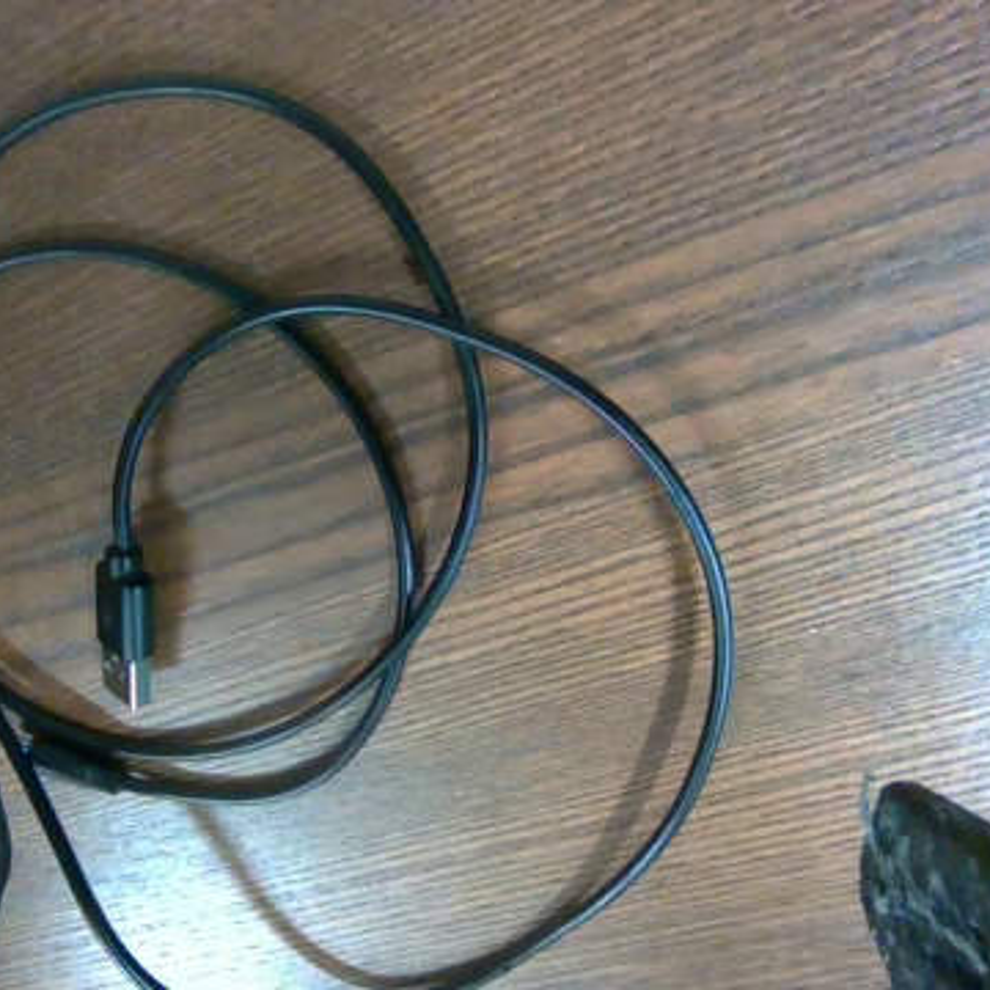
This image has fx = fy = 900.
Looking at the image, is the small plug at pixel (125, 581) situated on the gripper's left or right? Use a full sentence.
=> To bring the tool in line with the small plug at pixel (125, 581), nudge it left.
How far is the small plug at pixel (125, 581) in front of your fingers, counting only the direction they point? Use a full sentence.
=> The remaining forward travel before the fingers are even with the small plug at pixel (125, 581) is 8.3cm.
